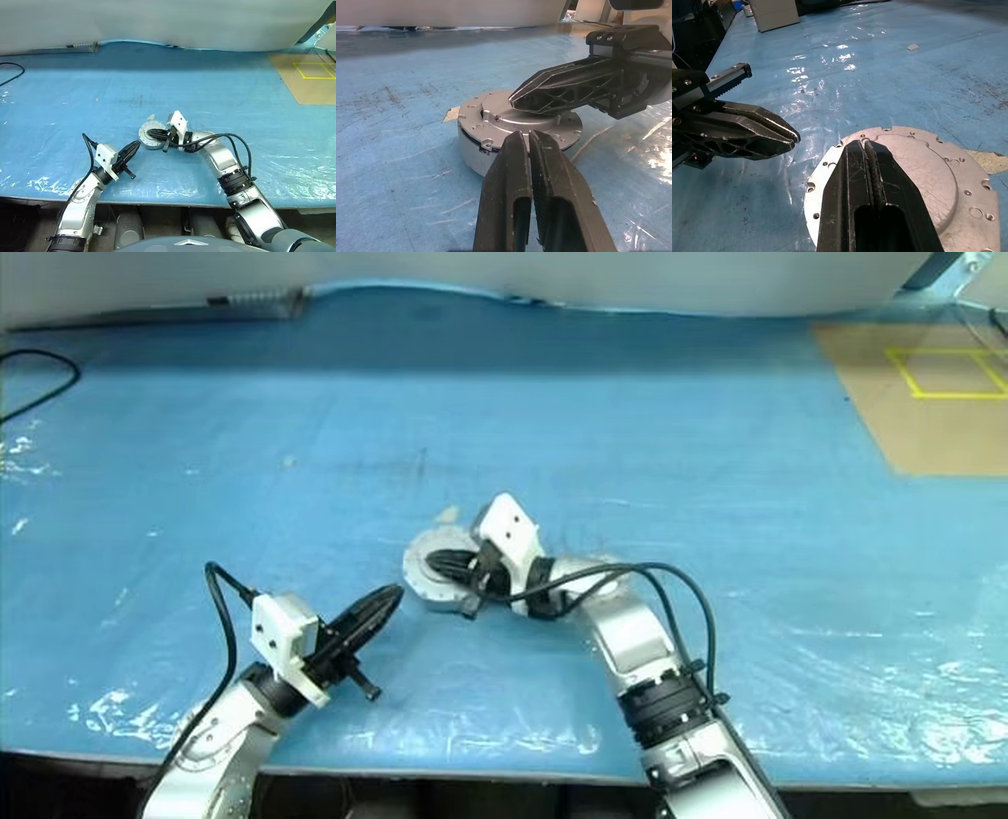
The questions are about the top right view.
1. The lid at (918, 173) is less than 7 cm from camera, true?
Nope.
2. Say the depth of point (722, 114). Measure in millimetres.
123 mm.
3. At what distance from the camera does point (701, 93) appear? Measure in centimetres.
13.9 cm.
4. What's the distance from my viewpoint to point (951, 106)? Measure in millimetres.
214 mm.
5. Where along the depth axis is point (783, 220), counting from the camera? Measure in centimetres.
14.3 cm.
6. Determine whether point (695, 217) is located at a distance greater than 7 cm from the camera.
Yep.
